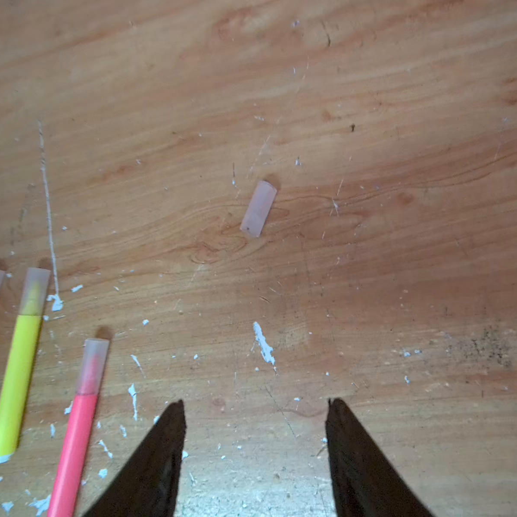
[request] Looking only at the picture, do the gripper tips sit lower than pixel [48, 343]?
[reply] Yes.
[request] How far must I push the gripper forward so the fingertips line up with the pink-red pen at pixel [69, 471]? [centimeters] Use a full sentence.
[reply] Counting only the direction the gripper points, the pink-red pen at pixel [69, 471] is ahead of the jaw tips by 5.4 centimeters.
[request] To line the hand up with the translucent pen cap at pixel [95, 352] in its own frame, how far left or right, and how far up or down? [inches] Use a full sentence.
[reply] To center the translucent pen cap at pixel [95, 352] on the tool axis, the gripper moves 4.6 inches to the left and 2.8 inches down.
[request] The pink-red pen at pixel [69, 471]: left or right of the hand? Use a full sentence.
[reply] The pink-red pen at pixel [69, 471] lies to the gripper's left.
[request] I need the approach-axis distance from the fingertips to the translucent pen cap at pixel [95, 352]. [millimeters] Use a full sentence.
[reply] The gripper's remaining advance to be level with the translucent pen cap at pixel [95, 352] is 99 millimeters.
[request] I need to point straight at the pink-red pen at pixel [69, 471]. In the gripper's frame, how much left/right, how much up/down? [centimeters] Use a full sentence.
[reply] In the gripper's own frame, pointing the fingers straight at the pink-red pen at pixel [69, 471] calls for a shift of 12.7 centimeters to the left and 13.0 centimeters down.
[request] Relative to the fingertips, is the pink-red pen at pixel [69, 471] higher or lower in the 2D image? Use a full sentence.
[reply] The pink-red pen at pixel [69, 471] is lower in the 2D image.
